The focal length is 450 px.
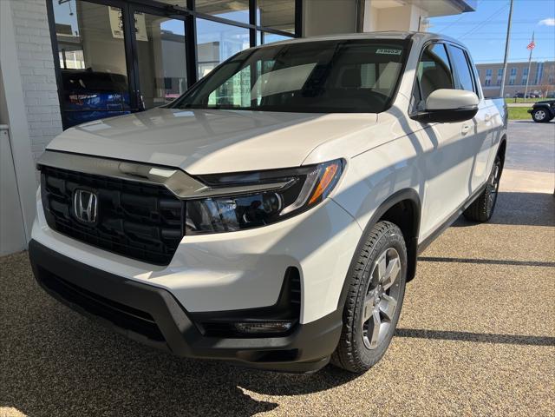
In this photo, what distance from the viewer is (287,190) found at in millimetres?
1754

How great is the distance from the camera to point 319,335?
1833 millimetres

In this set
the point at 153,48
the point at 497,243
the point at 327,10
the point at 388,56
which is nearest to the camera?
the point at 388,56

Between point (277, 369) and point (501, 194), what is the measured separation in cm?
612

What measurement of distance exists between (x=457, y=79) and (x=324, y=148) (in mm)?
2482

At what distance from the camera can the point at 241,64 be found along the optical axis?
357cm

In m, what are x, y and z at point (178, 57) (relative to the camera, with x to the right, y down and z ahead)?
(-1.56, -2.36, 7.04)

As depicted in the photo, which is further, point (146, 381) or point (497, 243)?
point (497, 243)

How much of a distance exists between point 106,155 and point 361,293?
4.30 feet

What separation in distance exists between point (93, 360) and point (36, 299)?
3.55ft

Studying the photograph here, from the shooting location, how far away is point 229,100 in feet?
10.8

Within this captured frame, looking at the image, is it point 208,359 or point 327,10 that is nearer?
point 208,359

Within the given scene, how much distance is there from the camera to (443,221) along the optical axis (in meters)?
3.31

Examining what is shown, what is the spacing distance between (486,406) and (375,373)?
0.55 meters

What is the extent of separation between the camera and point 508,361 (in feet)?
8.29

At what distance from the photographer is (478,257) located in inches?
163

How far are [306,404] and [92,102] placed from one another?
4810 millimetres

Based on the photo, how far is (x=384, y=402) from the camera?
220 centimetres

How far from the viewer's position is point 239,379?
7.88ft

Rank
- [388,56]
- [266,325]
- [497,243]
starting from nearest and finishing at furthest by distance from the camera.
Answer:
[266,325] < [388,56] < [497,243]

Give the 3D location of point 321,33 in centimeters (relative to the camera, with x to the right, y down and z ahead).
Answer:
(101, -405, 1040)

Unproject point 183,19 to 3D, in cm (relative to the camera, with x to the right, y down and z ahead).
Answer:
(-143, -286, 681)
